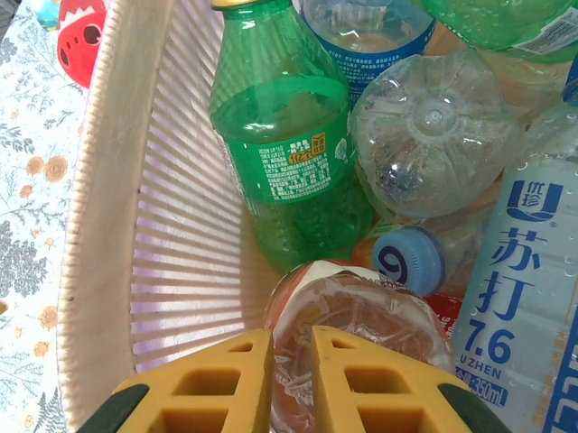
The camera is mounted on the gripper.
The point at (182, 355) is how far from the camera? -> 13 cm
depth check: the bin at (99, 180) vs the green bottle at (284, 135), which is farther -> The green bottle
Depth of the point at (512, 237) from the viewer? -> 11 cm
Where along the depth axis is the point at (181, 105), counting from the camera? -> 14 cm
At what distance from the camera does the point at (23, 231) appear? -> 49 cm
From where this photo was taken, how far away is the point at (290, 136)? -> 14 cm
